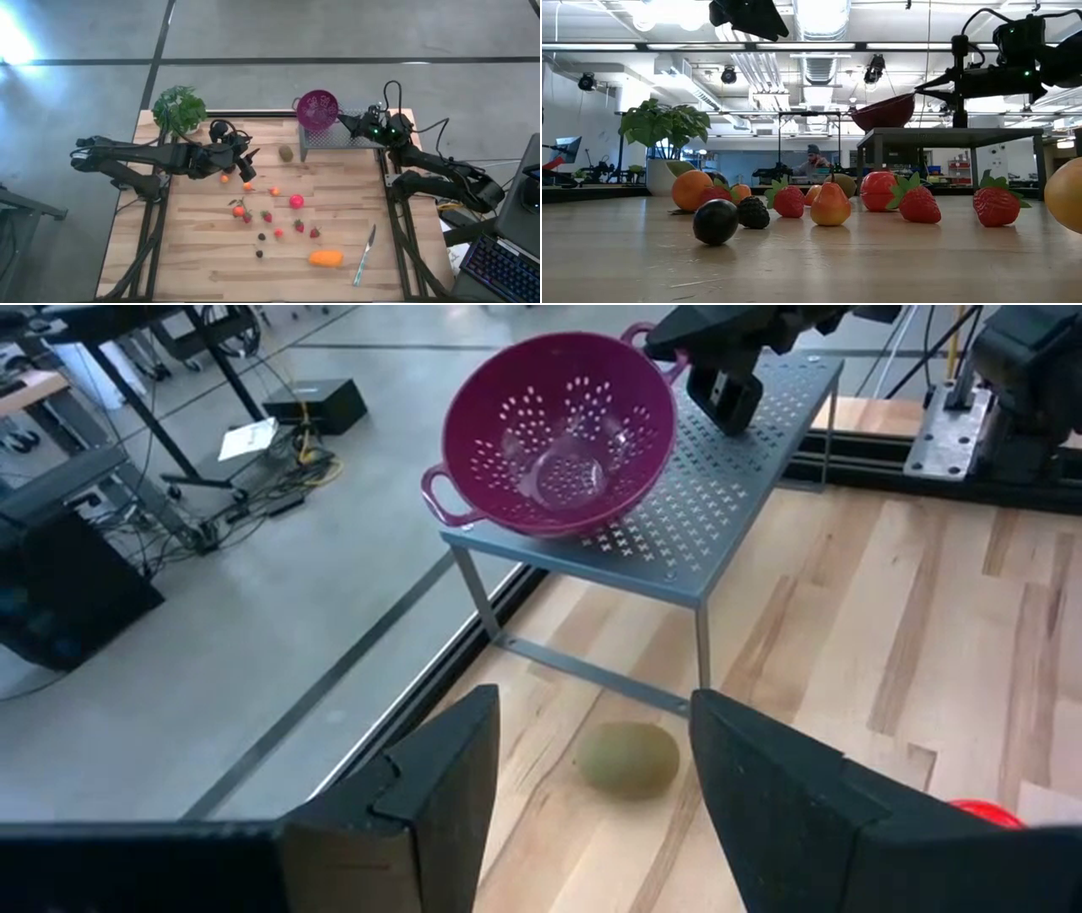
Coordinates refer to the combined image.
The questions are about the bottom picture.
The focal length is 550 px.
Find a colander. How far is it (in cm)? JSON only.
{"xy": [561, 430], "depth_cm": 39.9}
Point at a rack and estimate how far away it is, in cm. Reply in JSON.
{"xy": [744, 491], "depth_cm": 37.9}
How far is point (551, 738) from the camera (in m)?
0.44
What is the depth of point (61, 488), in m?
2.12
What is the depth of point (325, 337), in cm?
453.9
